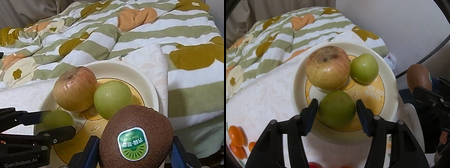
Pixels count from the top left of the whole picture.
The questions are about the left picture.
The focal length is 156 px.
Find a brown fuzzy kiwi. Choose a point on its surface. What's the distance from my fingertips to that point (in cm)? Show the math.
Where the fingertips would meet: pixel (134, 143), depth ≈ 12.9 cm
Brown fuzzy kiwi: pixel (135, 140), depth ≈ 9.3 cm
Forward = object depth − fingertip depth = 9.3 − 12.9 = -3.6 cm
Right of the fingertips ≈ 0.0 cm
Down from the fingertips ≈ -1.2 cm
Total distance = √(forward² + right² + down²) = √((-3.6)² + 0.0² + (-1.2)²) = 3.8 cm
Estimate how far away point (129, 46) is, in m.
0.647
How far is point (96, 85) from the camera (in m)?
0.226
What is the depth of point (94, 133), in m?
0.222
